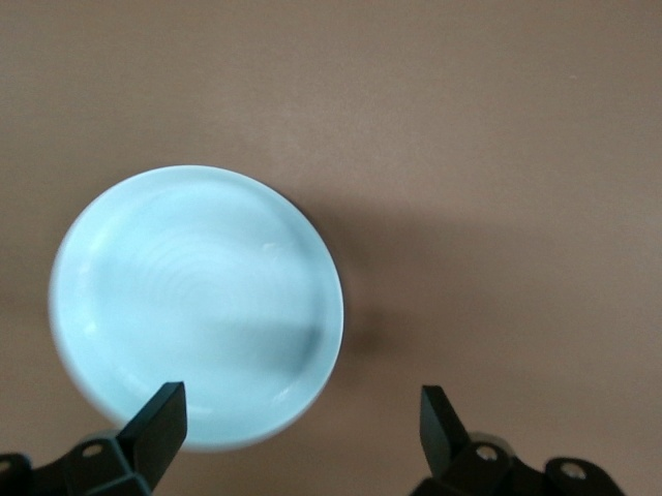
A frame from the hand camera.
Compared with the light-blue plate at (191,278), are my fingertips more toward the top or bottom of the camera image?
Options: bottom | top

bottom

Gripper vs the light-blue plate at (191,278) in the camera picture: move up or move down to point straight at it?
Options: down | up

up

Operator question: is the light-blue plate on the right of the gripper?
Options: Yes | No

No

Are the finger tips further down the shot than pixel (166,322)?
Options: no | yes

yes

